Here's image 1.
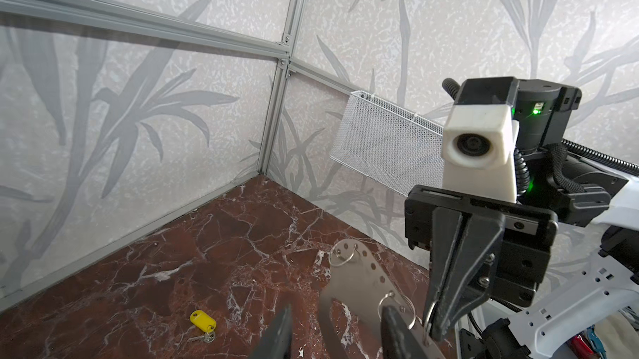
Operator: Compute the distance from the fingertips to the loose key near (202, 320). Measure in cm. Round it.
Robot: 43
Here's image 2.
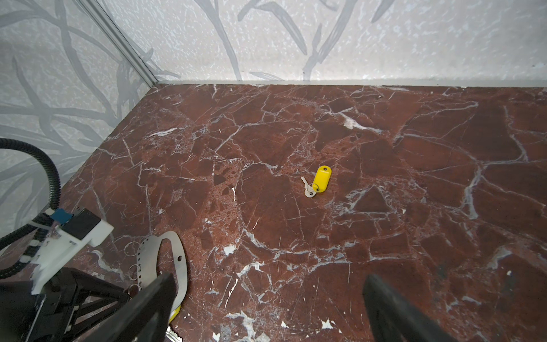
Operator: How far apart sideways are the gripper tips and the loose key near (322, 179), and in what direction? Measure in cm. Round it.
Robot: 9 right
